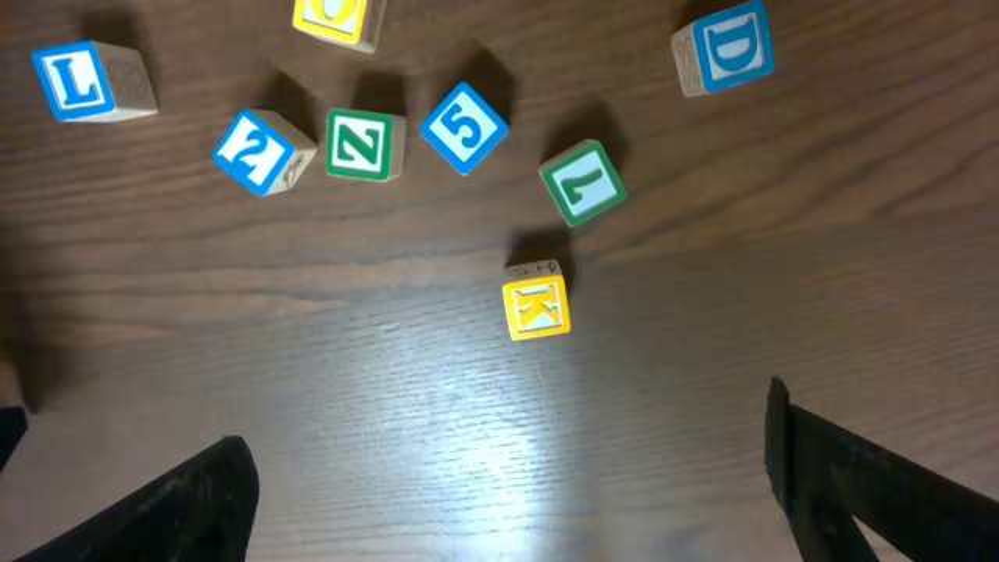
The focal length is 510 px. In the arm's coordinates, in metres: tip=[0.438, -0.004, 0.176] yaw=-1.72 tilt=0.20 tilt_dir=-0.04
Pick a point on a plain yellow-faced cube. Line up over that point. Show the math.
Plain yellow-faced cube: pixel (536, 298)
Where the gripper would land: (504, 270)
Gap right in the image ≈ 0.016 m
Gap up in the image ≈ -0.011 m
Image right, in the arm's axes = (cos(yaw), sin(yaw)) = (cos(-1.72), sin(-1.72)) = (-0.149, -0.989)
Image up, in the arm's axes = (-sin(yaw), cos(yaw)) = (0.989, -0.149)
Move = gap right * image right + gap up * image up = 0.016 * (-0.149, -0.989) + (-0.011) * (0.989, -0.149) = (-0.013, -0.014) m
New position = tip + move = (0.438, -0.004) + (-0.013, -0.014) = (0.425, -0.018) m
Length of the move = sqrt((-0.013)^2 + (-0.014)^2) = 0.019 m
Lined up before moving (within 0.02 m)? 0.019 < 0.02, so yes
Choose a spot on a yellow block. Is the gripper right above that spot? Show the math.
Yellow block: pixel (337, 25)
Where the gripper would land: (504, 270)
Gap right in the image ≈ -0.071 m
Gap up in the image ≈ 0.112 m
Image right, in the arm's axes = (cos(yaw), sin(yaw)) = (cos(-1.72), sin(-1.72)) = (-0.149, -0.989)
Image up, in the arm's axes = (-sin(yaw), cos(yaw)) = (0.989, -0.149)
Move = gap right * image right + gap up * image up = -0.071 * (-0.149, -0.989) + 0.112 * (0.989, -0.149) = (0.121, 0.054) m
New position = tip + move = (0.438, -0.004) + (0.121, 0.054) = (0.559, 0.050) m
Length of the move = sqrt(0.121^2 + 0.054^2) = 0.133 m
Lined up (within 0.02 m)? 0.133 >= 0.02, so no
